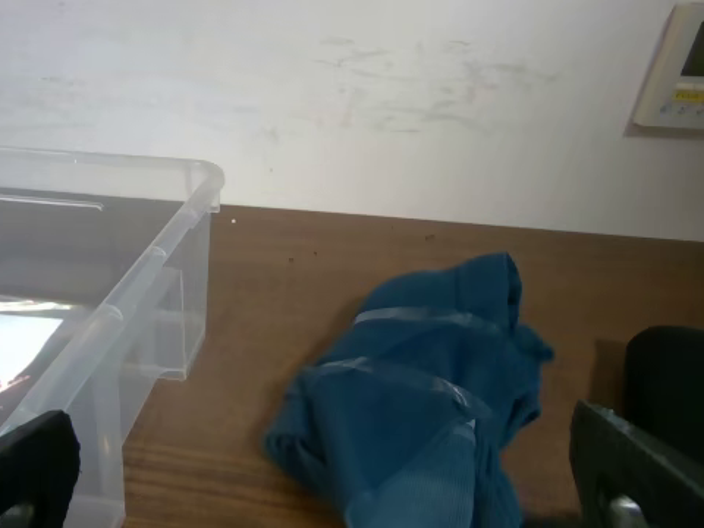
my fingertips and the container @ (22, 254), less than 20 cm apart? No.
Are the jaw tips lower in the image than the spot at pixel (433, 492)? No.
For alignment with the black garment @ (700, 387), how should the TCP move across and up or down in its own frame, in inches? 10.1 in right, 5.1 in down.
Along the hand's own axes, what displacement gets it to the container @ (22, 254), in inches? 9.3 in left, 3.4 in down, 11.4 in forward.
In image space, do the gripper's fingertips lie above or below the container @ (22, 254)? Below.
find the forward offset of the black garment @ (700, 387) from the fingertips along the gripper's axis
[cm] 17.5 cm.
